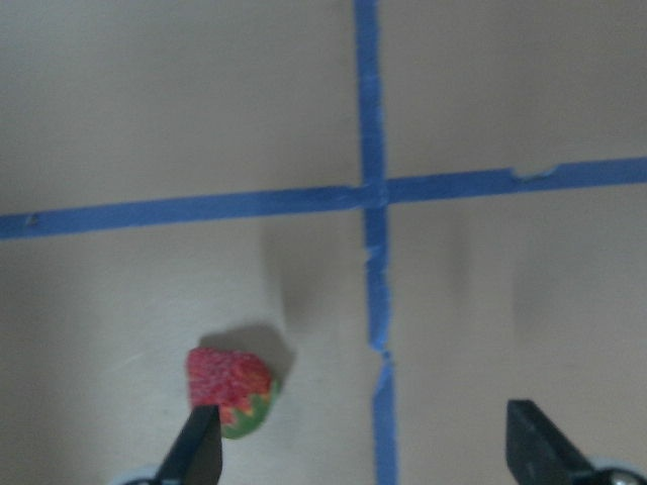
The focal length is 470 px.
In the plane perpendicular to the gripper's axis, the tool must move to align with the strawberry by 4.5 cm left and 0.8 cm up.
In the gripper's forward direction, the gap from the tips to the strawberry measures 0.8 cm.
